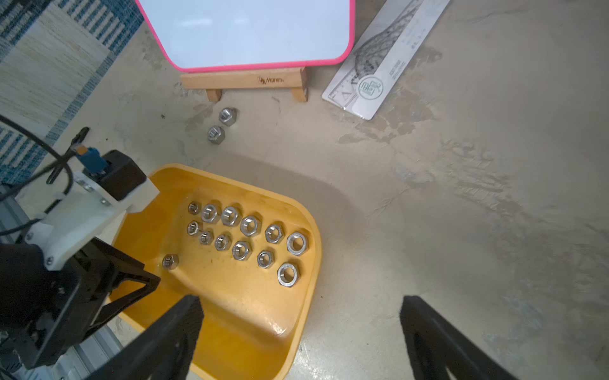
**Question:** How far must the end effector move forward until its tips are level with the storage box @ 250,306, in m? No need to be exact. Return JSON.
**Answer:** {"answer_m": 0.11}

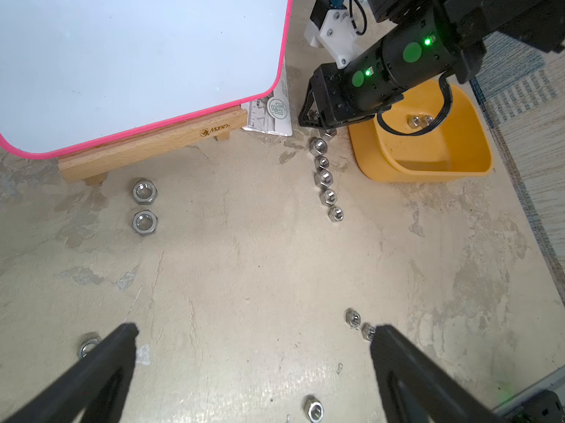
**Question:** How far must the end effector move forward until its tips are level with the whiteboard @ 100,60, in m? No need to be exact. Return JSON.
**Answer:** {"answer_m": 0.15}

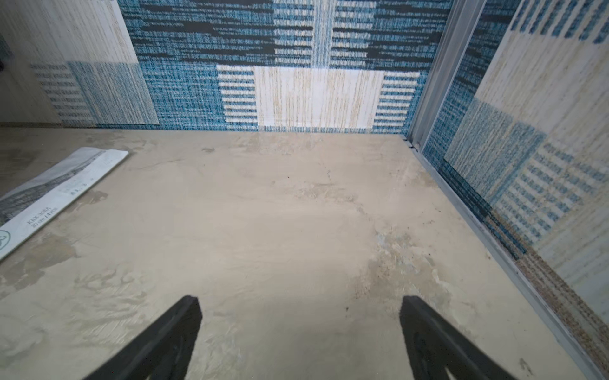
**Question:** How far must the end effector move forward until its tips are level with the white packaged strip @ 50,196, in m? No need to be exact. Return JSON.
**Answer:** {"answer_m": 0.17}

